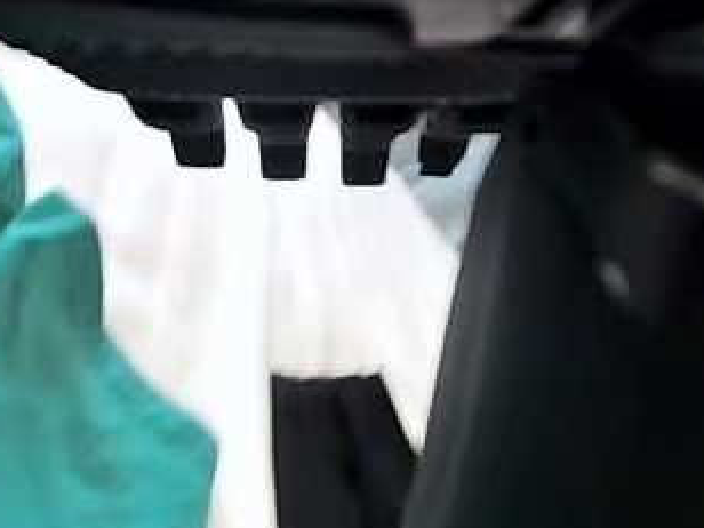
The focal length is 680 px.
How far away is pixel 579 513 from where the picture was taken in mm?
61

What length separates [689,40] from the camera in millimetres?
53

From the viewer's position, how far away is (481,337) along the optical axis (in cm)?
7.2

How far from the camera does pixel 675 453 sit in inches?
2.16

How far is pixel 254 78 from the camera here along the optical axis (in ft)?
0.220

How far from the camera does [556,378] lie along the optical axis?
6.2 centimetres

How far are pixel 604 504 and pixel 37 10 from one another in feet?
0.205

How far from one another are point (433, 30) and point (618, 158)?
18 millimetres

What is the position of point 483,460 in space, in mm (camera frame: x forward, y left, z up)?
(71, -13, -20)

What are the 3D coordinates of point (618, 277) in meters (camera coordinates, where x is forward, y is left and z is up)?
(0.056, -0.021, -0.001)

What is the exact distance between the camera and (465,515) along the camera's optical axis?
7.4 centimetres

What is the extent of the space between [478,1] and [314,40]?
0.049ft

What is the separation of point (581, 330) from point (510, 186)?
0.051 ft

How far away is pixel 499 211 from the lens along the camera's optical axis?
0.225 ft

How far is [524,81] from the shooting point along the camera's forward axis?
0.062m

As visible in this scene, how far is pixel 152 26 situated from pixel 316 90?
1.9cm

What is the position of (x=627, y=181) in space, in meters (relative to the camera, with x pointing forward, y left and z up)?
(0.054, -0.022, 0.006)
